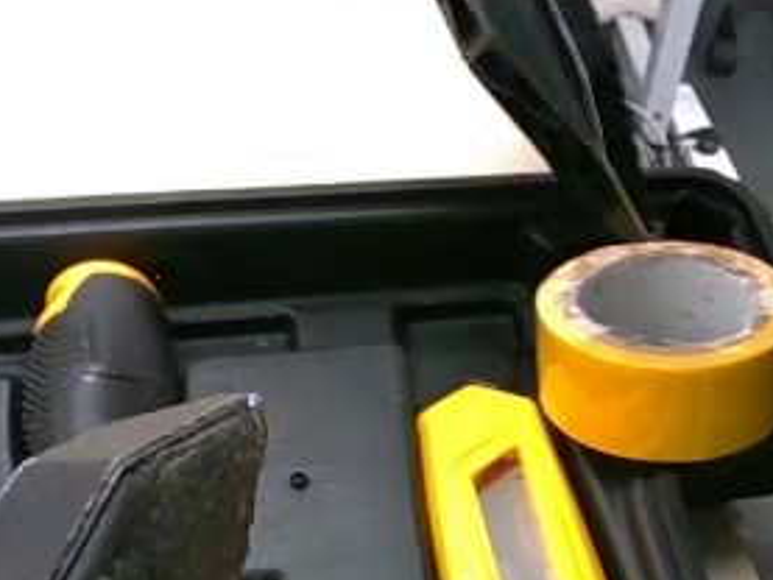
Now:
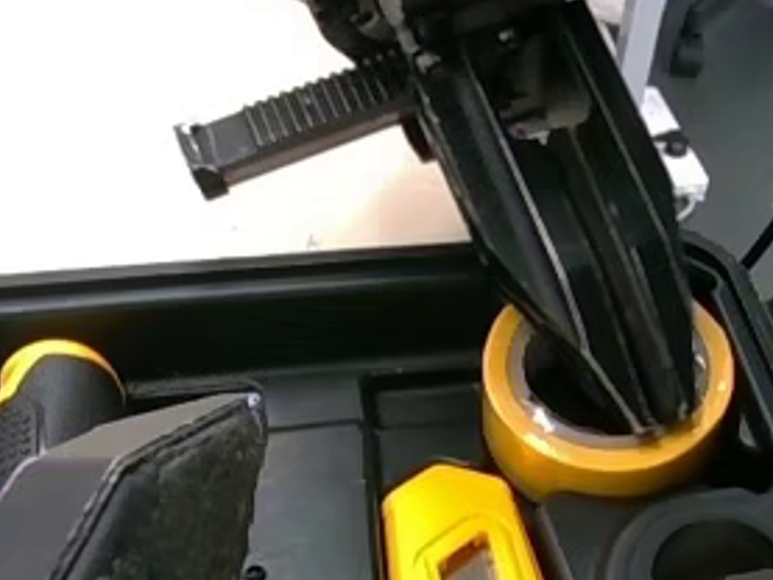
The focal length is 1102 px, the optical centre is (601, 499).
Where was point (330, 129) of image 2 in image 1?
moved
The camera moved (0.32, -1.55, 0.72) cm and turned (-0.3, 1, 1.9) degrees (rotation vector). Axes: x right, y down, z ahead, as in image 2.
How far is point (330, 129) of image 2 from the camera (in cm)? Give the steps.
In image 1: it moved, so can't triangulate
Estimated depth ≈ 23.0 cm
